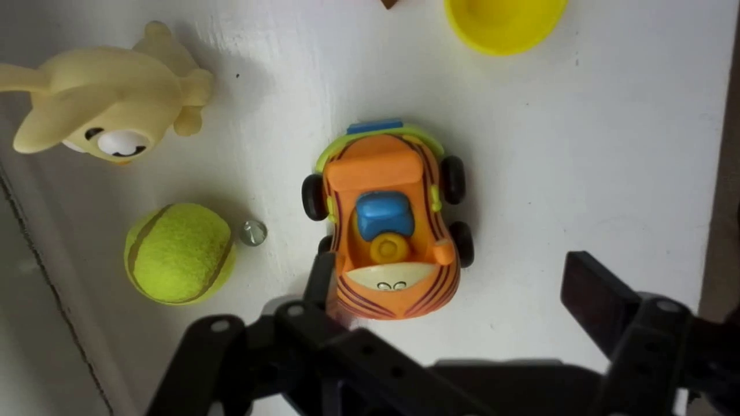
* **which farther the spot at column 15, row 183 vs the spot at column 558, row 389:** the spot at column 15, row 183
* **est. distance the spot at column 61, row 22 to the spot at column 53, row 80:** 4.5 in
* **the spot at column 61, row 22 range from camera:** 10.1 in
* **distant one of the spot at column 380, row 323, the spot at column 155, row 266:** the spot at column 380, row 323
